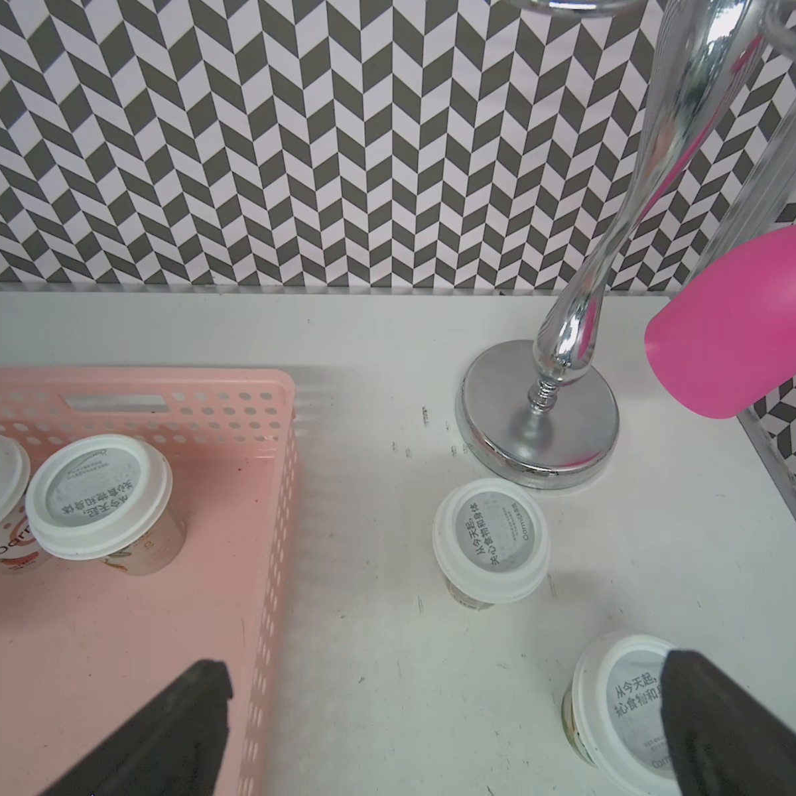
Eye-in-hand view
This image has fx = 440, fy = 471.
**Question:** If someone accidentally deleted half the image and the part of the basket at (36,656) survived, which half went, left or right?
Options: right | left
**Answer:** right

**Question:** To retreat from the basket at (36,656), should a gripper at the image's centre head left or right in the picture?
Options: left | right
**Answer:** right

